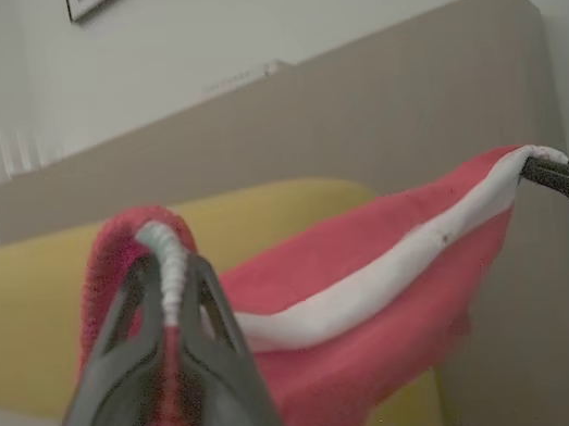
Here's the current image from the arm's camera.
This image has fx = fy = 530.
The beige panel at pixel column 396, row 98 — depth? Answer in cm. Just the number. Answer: 91.7
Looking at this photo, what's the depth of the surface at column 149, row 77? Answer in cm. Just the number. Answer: 152.9
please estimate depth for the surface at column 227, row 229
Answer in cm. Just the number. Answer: 74.0
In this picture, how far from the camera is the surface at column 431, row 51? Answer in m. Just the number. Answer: 0.885
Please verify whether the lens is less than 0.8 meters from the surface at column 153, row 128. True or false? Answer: false
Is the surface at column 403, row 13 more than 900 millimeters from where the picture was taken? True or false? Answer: true
